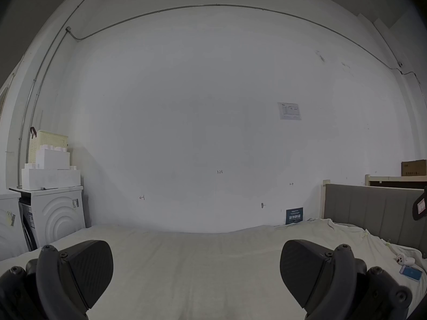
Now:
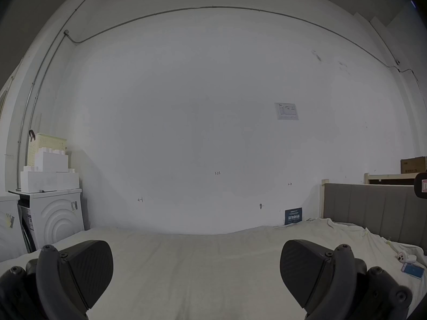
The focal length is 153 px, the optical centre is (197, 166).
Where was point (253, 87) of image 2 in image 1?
[257, 86]
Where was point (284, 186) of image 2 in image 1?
[286, 186]
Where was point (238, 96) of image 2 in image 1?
[242, 95]
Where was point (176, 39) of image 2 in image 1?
[179, 37]
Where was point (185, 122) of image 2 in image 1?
[188, 120]
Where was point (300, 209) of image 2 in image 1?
[301, 209]
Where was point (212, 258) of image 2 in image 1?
[214, 256]
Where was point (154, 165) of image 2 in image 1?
[156, 163]
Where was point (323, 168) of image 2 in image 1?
[325, 168]
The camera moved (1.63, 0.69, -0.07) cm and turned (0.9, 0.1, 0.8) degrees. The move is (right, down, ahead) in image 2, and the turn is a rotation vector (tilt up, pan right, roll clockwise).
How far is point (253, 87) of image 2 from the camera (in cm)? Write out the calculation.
In image 1: (257, 86)
Lens distortion: too large to triangulate
Depth by eye ≈ 120.0 cm
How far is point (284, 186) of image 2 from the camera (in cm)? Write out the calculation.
In image 1: (286, 186)
Lens distortion: too large to triangulate
Depth by eye ≈ 113.3 cm
